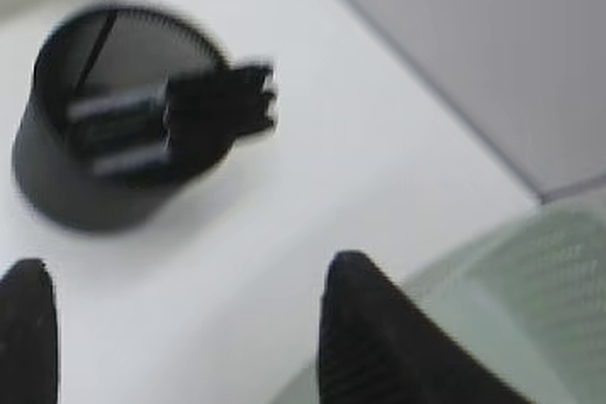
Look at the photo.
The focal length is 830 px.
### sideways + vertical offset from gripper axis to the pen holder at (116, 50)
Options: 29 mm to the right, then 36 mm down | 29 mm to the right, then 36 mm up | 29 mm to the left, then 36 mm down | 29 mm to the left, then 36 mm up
29 mm to the left, then 36 mm down

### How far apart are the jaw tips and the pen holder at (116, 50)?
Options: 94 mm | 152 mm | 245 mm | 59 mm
245 mm

